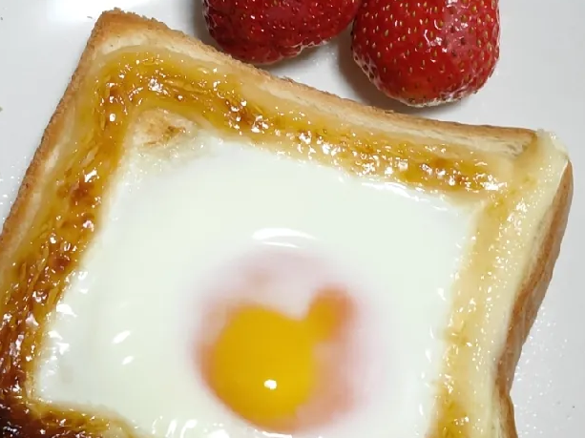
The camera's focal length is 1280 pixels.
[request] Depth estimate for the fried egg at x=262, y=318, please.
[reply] It's roughly 0.262 m from the lens.
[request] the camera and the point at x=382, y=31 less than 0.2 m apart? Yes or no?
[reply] no
